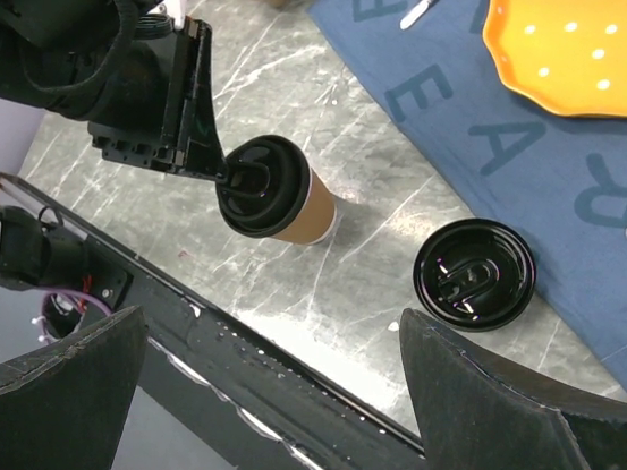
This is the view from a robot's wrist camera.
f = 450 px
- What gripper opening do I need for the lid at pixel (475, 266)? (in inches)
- 3.4 inches
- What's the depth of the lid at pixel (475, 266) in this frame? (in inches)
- 14.0 inches
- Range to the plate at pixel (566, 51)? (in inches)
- 14.4 inches
